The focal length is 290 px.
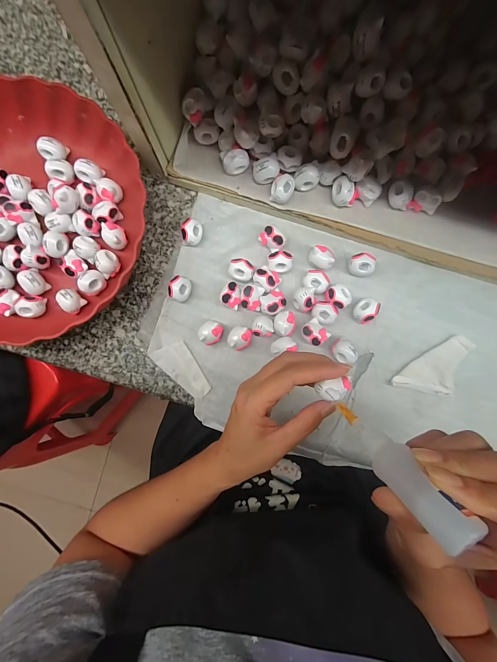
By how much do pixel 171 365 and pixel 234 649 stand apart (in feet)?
0.70

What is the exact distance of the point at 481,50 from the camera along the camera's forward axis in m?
0.29

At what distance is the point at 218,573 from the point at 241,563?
0.02m

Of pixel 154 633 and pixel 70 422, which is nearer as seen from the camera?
pixel 154 633

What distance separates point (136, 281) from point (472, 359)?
0.36 m

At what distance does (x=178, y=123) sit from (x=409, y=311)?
292 millimetres

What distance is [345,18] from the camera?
0.25 m

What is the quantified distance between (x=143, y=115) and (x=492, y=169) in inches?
12.68

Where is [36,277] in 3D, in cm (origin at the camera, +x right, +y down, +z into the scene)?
(-21.6, -5.3, 29.3)

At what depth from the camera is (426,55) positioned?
0.28 meters

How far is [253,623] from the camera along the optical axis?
0.17 m

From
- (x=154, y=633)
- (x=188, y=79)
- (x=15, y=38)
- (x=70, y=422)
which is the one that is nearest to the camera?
(x=154, y=633)

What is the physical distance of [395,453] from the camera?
14.7 centimetres

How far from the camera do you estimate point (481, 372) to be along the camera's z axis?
0.29 meters

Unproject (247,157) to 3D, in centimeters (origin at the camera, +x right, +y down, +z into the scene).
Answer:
(-0.1, -16.5, 28.4)

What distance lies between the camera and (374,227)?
29.0cm

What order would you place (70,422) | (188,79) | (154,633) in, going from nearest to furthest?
1. (154,633)
2. (188,79)
3. (70,422)

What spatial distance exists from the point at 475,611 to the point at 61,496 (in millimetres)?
1158

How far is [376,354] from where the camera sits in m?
0.29

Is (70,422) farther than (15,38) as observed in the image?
Yes

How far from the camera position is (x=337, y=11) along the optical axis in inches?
9.96

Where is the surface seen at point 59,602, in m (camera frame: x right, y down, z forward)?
(-0.134, 0.193, 0.191)

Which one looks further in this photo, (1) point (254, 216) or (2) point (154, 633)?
(1) point (254, 216)
